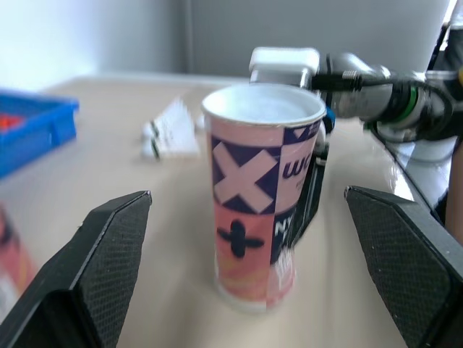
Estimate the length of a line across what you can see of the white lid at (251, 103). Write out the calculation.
Physical size: about 6.7 cm
Edges: (202, 102), (325, 106)
Size in the image = sqrt((325 - 202)^2 + (106 - 102)^2) = 123 px
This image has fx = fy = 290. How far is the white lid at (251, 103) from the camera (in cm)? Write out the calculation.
Distance = focal length * physical size / size in the image = 290 * 6.7 / 123 = 15.8 cm
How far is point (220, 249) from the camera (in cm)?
19.8
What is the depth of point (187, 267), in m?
0.24
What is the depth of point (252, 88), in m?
0.18
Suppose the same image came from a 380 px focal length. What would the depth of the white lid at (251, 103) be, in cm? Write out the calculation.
Distance = focal length * physical size / size in the image = 380 * 6.7 / 123 = 20.7 cm
